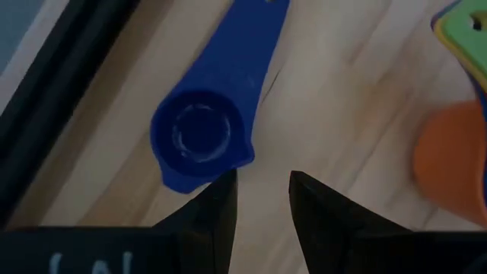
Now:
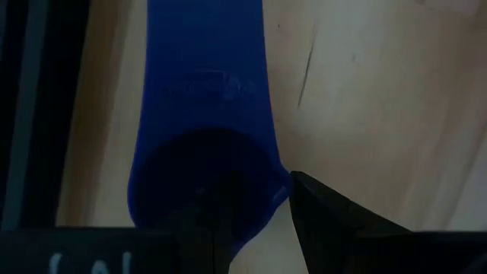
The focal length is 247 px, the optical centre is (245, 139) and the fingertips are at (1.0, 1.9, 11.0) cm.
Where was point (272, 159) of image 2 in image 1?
[246, 134]
